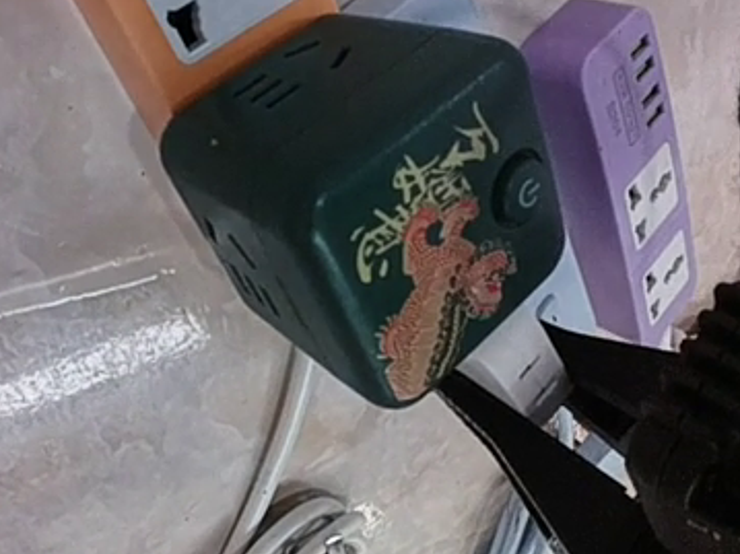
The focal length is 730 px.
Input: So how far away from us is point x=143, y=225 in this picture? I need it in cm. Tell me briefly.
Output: Approximately 19.0 centimetres.
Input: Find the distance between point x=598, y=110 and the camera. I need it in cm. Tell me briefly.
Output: About 24.3 centimetres from the camera.
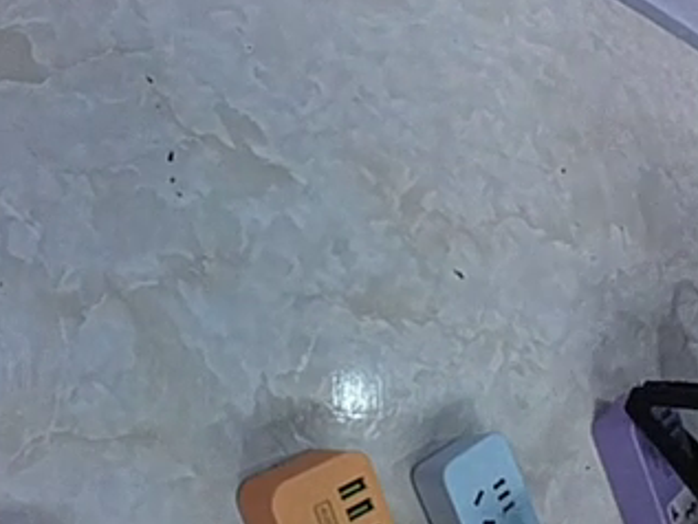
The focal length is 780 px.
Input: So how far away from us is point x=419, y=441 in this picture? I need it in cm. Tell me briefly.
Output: Approximately 36.6 centimetres.
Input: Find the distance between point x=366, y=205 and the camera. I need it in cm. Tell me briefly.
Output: About 37.9 centimetres from the camera.
